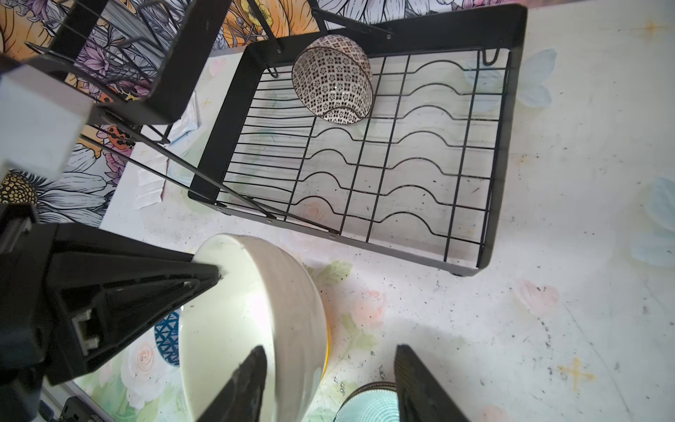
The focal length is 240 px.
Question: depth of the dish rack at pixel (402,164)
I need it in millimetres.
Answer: Somewhere near 324 millimetres.

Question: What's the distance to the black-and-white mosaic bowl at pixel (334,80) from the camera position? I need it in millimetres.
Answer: Looks like 307 millimetres.

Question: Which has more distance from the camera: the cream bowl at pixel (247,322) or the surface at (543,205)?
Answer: It would be the surface at (543,205).

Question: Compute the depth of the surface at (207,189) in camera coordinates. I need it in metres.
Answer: I'd say 0.388 metres.

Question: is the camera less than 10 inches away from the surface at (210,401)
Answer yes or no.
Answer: yes

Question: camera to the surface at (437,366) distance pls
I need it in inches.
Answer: It's 10.1 inches away.

